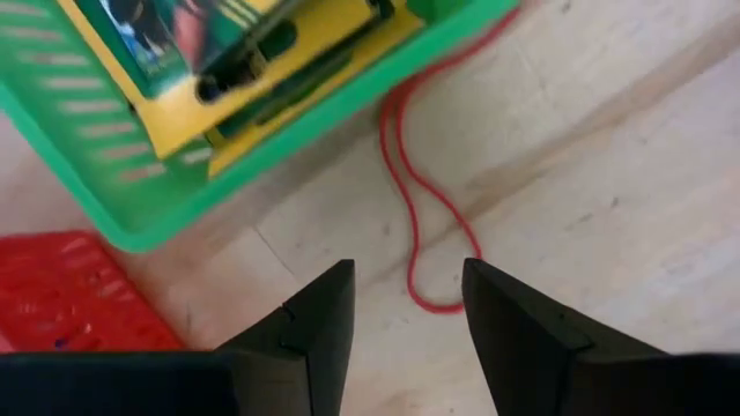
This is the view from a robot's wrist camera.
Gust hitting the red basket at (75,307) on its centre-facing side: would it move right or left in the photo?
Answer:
left
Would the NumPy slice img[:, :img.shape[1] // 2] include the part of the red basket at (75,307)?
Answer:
yes
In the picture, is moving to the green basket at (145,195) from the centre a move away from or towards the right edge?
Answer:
away from
